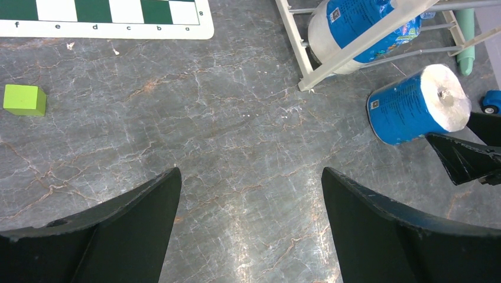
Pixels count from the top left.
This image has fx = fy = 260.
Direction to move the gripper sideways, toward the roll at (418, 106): right.
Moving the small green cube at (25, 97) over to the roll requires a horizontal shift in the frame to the right.
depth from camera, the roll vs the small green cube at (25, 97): farther
